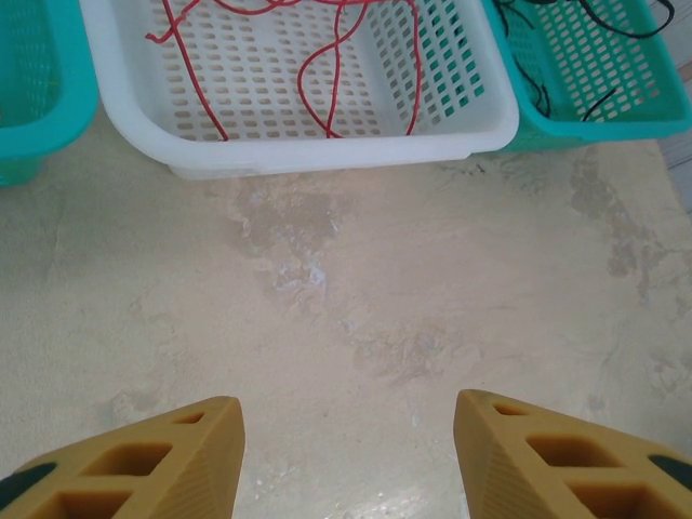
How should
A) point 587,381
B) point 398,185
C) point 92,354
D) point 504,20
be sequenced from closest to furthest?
point 92,354 < point 398,185 < point 587,381 < point 504,20

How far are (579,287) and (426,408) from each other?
23.3 centimetres

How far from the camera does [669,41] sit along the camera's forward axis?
62.3cm

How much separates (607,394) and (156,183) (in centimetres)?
45.2

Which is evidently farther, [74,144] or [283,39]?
[283,39]

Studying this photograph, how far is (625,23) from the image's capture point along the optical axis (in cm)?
45.6

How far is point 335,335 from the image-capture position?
1.016ft

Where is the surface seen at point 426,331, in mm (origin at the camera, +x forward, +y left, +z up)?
(345, -69, -61)

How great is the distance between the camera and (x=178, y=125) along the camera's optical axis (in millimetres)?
293

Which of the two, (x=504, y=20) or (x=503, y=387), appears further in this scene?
(x=504, y=20)

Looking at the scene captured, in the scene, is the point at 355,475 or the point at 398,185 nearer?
the point at 355,475

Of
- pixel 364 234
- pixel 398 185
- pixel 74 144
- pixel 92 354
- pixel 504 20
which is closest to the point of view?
pixel 92 354

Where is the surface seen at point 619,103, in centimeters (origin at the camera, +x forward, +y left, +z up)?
(46.7, -31.1, 17.2)

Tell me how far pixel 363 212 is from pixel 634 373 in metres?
0.34

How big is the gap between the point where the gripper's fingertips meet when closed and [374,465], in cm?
23.3

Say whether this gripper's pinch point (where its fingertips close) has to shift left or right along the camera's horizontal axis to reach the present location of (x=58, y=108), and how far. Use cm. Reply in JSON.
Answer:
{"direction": "left", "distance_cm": 11.7}

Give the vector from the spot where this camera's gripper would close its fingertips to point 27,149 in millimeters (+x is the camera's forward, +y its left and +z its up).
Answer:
(69, 123, 76)

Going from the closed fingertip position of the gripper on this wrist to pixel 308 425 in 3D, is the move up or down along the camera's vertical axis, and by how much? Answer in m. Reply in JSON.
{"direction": "down", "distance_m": 0.080}

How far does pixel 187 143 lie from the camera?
190 millimetres

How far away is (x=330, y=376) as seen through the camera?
300mm

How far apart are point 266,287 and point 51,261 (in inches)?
5.13

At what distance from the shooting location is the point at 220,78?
12.51 inches

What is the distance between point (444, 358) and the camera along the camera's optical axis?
1.132 ft

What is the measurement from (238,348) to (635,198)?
52.9 centimetres

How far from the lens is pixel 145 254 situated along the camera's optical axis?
26.9 cm

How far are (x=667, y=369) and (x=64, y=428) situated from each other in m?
0.57

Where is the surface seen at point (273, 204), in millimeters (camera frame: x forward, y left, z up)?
(316, 51, 39)
